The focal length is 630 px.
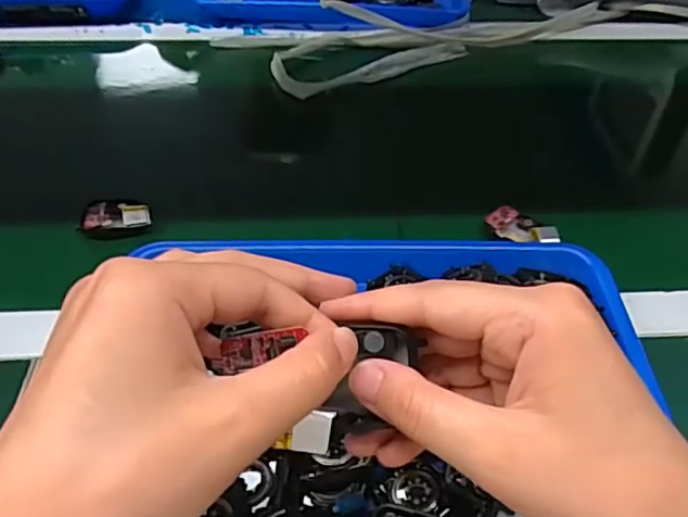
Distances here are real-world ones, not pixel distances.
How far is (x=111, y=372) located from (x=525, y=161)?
2144 millimetres

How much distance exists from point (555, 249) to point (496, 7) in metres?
0.490

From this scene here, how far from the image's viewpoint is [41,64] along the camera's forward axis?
2.841 feet

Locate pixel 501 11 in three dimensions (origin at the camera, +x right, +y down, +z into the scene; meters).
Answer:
(0.204, -0.318, 0.796)

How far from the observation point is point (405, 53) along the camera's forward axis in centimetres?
67.4

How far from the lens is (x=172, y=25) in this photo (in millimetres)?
760

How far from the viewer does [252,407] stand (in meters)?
0.170

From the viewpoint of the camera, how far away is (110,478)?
147 mm

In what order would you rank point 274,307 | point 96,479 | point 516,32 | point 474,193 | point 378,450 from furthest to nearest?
point 474,193
point 516,32
point 378,450
point 274,307
point 96,479

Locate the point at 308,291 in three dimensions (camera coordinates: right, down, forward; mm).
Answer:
(-13, 12, 228)

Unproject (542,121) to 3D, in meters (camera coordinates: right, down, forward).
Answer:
(0.674, -0.467, 2.093)

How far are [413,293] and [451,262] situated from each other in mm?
226

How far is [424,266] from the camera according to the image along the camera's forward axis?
1.395 feet

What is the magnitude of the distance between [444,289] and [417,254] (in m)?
0.225

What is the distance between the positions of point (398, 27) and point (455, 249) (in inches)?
14.38

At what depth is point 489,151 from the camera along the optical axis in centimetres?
217.0

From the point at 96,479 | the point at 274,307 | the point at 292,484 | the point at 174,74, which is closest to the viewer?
the point at 96,479

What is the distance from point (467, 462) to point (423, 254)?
251 millimetres

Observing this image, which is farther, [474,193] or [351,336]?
[474,193]

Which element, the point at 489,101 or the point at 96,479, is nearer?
the point at 96,479

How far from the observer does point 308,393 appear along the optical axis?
182 millimetres

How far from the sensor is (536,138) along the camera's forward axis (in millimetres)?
2116

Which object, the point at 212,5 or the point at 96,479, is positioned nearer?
the point at 96,479
